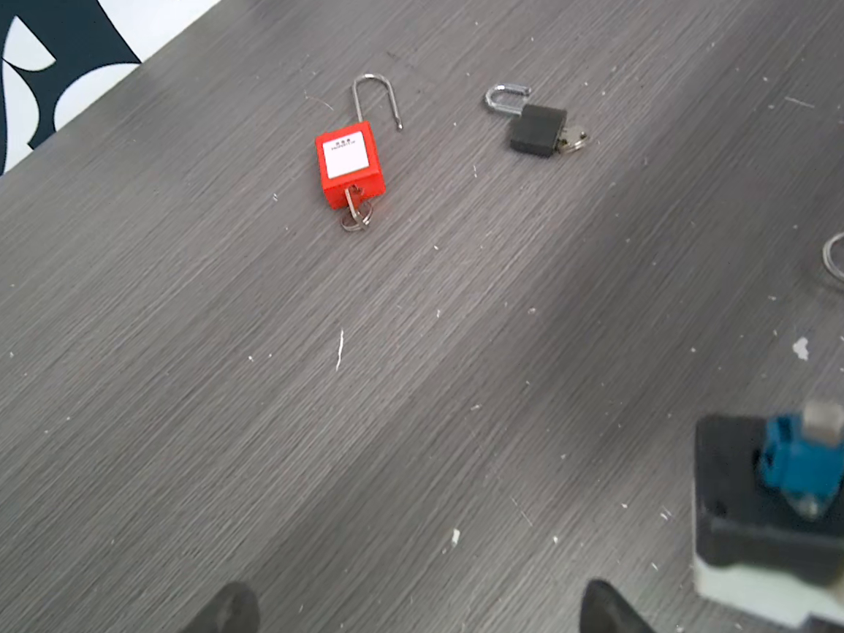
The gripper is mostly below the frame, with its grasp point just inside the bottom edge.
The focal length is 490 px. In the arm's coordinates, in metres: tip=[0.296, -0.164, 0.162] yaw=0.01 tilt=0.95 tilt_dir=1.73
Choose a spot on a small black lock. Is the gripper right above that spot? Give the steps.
Small black lock: at (536, 128)
Going straight down, the gripper lands at: (474, 603)
Gap right in the image: about 0.058 m
Gap up in the image: about 0.253 m
Image right, in the arm's axes = (cos(yaw), sin(yaw)) = (cos(0.01), sin(0.01)) = (1.000, 0.010)
Image up, in the arm's axes = (-sin(yaw), cos(yaw)) = (-0.010, 1.000)
Move = gap right * image right + gap up * image up = 0.058 * (1.000, 0.010) + 0.253 * (-0.010, 1.000) = (0.055, 0.254) m
Target = tip + move = (0.296, -0.164) + (0.055, 0.254) = (0.351, 0.090) m
Length of the move = sqrt(0.055^2 + 0.254^2) = 0.260 m
Lined up (within 0.02 m)? 0.260 >= 0.02, so no
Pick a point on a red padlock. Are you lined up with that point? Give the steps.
Red padlock: at (351, 171)
Going straight down, the gripper lands at: (474, 603)
Gap right in the image: about -0.061 m
Gap up in the image: about 0.233 m
Image right, in the arm's axes = (cos(yaw), sin(yaw)) = (cos(0.01), sin(0.01)) = (1.000, 0.010)
Image up, in the arm's axes = (-sin(yaw), cos(yaw)) = (-0.010, 1.000)
Move = gap right * image right + gap up * image up = -0.061 * (1.000, 0.010) + 0.233 * (-0.010, 1.000) = (-0.063, 0.232) m
Target = tip + move = (0.296, -0.164) + (-0.063, 0.232) = (0.233, 0.068) m
Length of the move = sqrt((-0.063)^2 + 0.232^2) = 0.240 m
Lined up (within 0.02 m)? 0.240 >= 0.02, so no
